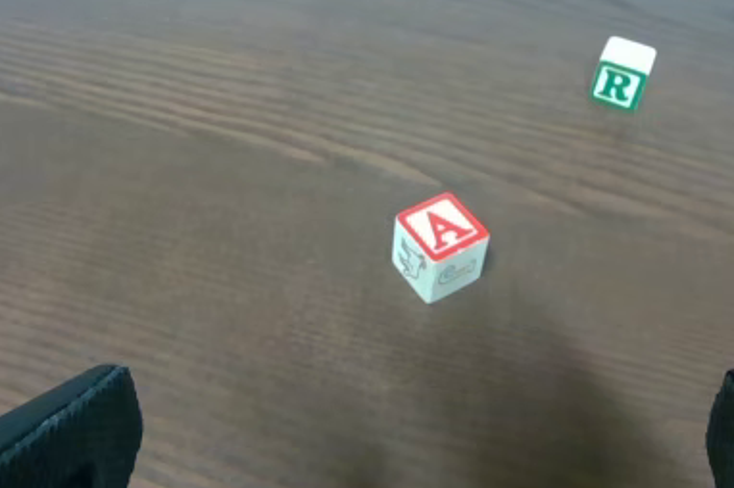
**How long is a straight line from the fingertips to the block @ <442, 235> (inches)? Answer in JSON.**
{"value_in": 6.6}

